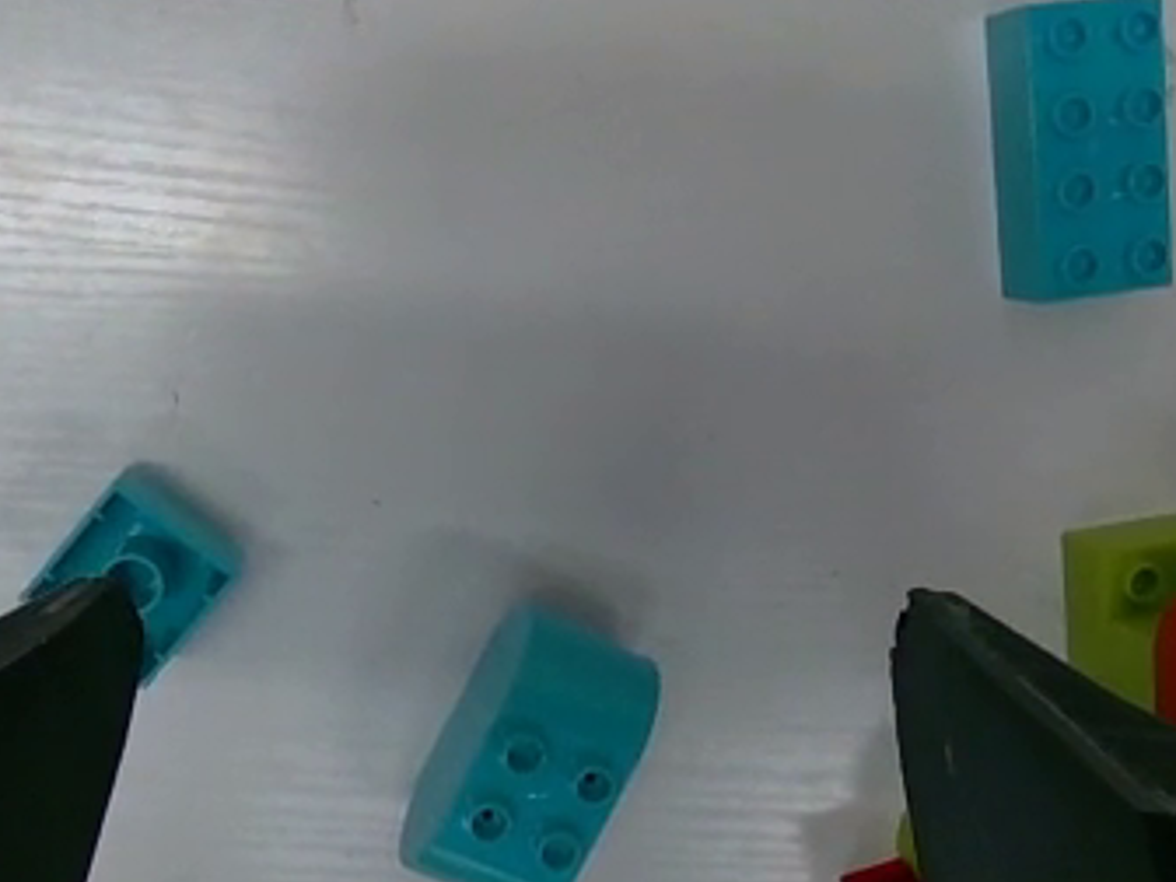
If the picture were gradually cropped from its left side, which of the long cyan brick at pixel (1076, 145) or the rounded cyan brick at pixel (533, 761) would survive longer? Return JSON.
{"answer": "the long cyan brick"}
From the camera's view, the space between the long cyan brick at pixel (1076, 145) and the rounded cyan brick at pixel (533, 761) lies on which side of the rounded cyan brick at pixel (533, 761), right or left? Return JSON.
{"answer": "right"}
